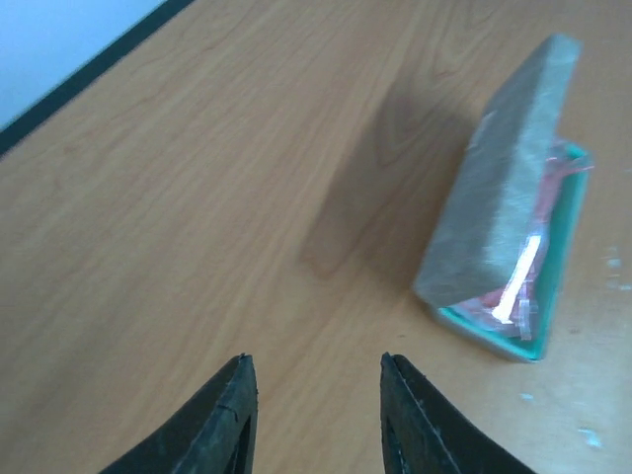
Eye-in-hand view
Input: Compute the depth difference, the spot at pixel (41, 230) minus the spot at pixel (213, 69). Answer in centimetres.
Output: roughly -5.9 centimeters
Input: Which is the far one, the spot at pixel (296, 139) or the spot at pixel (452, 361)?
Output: the spot at pixel (296, 139)
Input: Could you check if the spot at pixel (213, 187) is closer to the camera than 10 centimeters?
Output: nope
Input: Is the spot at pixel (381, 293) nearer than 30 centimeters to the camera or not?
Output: yep
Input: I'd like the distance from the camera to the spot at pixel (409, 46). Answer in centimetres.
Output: roughly 31.3 centimeters
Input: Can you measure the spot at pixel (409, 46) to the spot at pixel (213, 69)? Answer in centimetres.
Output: roughly 15.8 centimeters
